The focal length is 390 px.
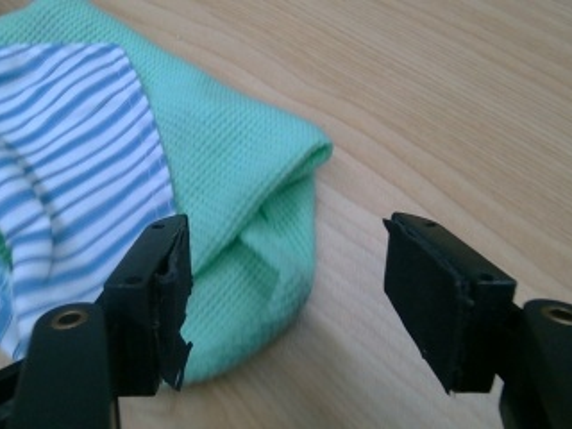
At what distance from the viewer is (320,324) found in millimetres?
135

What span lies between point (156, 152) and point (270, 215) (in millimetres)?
49

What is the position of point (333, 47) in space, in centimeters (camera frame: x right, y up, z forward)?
(2.4, 8.6, 20.3)

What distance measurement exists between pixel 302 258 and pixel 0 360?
10.5 centimetres

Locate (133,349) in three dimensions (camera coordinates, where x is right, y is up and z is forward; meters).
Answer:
(-0.027, -0.024, 0.067)

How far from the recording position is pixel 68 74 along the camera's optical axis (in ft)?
0.51

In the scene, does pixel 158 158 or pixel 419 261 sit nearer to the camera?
pixel 419 261

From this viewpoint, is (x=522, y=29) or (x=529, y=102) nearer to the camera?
(x=529, y=102)

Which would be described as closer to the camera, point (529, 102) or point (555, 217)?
point (555, 217)

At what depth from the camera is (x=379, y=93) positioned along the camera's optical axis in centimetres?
18.9

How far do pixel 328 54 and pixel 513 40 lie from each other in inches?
4.00

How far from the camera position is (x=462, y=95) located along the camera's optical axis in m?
0.19

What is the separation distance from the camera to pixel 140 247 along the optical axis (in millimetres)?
79

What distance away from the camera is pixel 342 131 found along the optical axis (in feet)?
0.58

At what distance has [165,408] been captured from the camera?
11.9 cm

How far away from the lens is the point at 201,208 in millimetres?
138

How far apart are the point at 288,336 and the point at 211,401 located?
3.2cm
